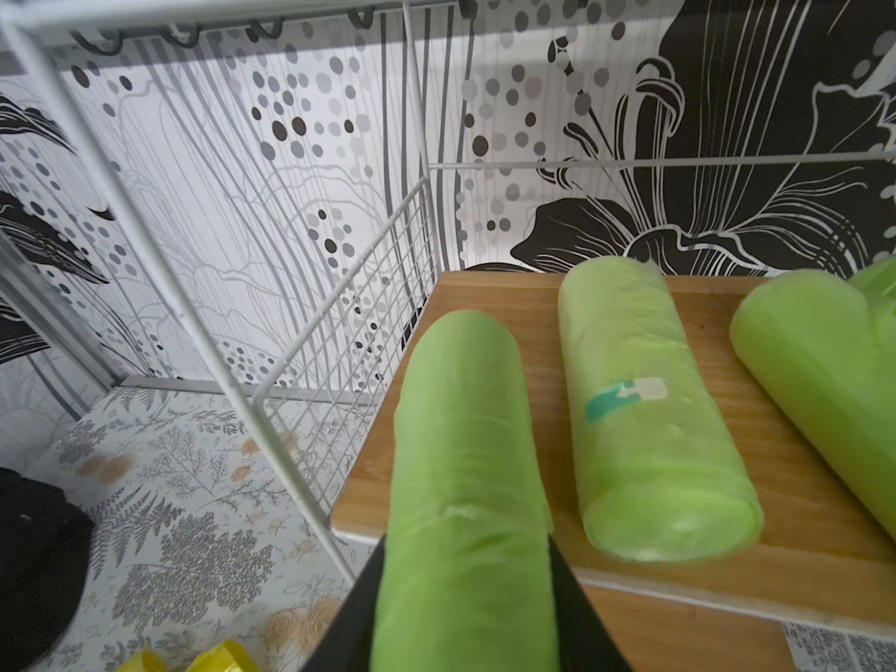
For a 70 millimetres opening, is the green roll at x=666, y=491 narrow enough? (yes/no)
Yes

